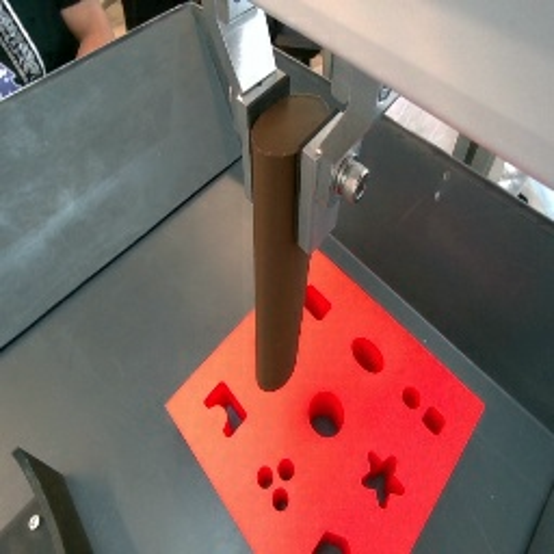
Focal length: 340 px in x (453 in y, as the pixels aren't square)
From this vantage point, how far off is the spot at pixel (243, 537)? About 334 mm
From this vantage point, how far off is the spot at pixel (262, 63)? About 125 mm
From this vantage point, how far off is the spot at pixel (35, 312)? About 458 mm
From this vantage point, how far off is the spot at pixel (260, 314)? About 180 mm
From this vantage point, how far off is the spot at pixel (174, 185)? About 545 mm
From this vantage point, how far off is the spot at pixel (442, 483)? About 303 mm
